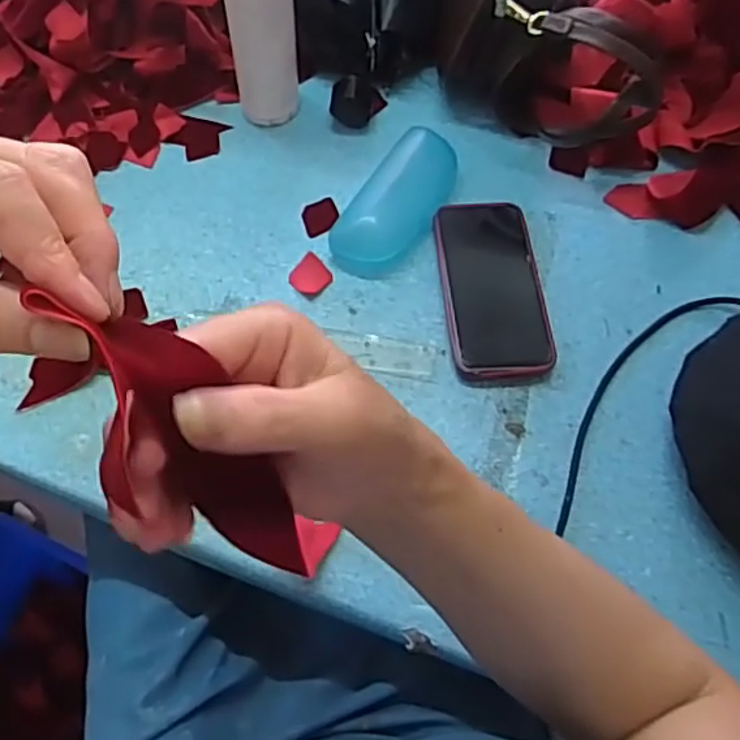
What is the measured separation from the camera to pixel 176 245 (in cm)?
64.0

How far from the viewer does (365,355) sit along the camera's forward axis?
598 millimetres

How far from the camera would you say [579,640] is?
0.371m

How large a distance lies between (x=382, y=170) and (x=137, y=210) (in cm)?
23.4

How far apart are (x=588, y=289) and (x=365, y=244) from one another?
0.191 m

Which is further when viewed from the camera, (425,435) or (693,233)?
(693,233)

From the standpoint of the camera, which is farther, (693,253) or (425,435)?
(693,253)

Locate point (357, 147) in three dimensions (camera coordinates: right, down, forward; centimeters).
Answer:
(-1.5, -22.0, 69.4)

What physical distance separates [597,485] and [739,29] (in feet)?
1.475

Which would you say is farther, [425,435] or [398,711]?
[398,711]

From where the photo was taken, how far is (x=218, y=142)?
2.256 ft

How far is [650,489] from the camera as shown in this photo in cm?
55.9

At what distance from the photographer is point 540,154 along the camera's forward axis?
69.1cm

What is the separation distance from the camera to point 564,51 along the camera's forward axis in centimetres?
64.6

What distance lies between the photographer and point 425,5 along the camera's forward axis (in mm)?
704

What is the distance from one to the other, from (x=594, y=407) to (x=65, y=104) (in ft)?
1.858

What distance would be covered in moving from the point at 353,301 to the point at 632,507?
0.262 metres

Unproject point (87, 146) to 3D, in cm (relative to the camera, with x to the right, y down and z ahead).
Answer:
(-28.3, -22.4, 67.3)

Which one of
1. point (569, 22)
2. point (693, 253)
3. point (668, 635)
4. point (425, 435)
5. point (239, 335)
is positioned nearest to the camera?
point (239, 335)

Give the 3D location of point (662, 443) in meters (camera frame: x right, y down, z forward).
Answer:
(0.213, 0.051, 0.574)

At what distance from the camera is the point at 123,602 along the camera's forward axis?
1.930 feet

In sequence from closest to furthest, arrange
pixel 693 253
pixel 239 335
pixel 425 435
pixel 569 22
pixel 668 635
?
pixel 239 335
pixel 425 435
pixel 668 635
pixel 569 22
pixel 693 253

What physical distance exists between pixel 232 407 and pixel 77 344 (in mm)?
56
